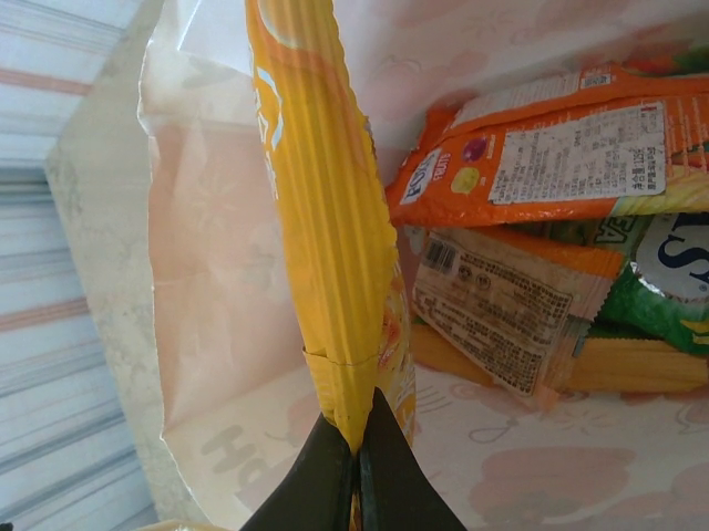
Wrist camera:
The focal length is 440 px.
Question: What's the z-distance of the yellow packet at (x=321, y=221) from the camera?
1. 12.2 inches
2. 5.7 inches
3. 2.7 inches
4. 26.0 inches
Answer: 3. 2.7 inches

Question: i need the depth for pixel (x=47, y=212)
1. 33.7 inches
2. 70.9 inches
Answer: 1. 33.7 inches

Question: What's the camera depth reading for the paper bag at (x=216, y=332)?
1. 11.9 inches
2. 6.6 inches
3. 3.6 inches
Answer: 2. 6.6 inches

Question: How far from the camera would you say pixel (x=448, y=467) is?
1. 2.7 inches
2. 10.3 inches
3. 4.2 inches
4. 6.6 inches
Answer: 4. 6.6 inches

Question: Let me know whether pixel (x=458, y=381) is farther from the camera than 3.6 inches.
1. Yes
2. No
Answer: 1. Yes

Question: does pixel (x=506, y=18) sit closer to the lens than pixel (x=177, y=58) does
1. No
2. Yes
Answer: 1. No

Question: please estimate depth for pixel (x=433, y=123)
1. 16.2 inches
2. 6.2 inches
3. 10.0 inches
Answer: 3. 10.0 inches

